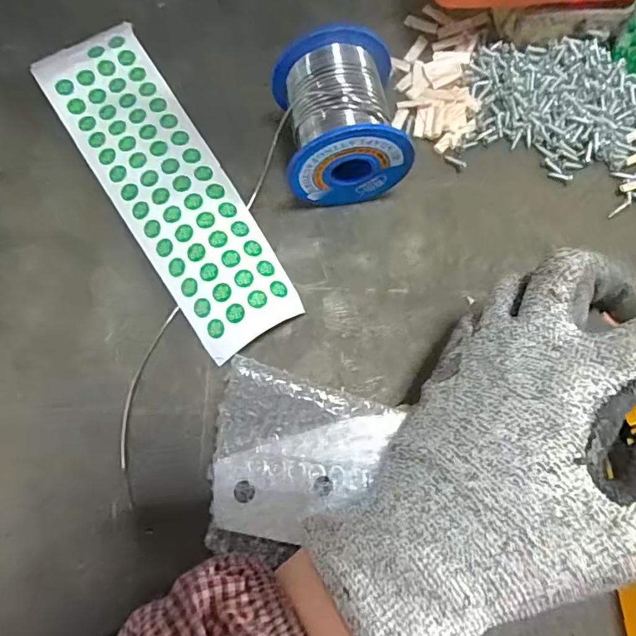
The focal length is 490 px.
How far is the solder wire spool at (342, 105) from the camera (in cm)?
26.0
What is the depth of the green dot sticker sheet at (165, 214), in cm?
26.6
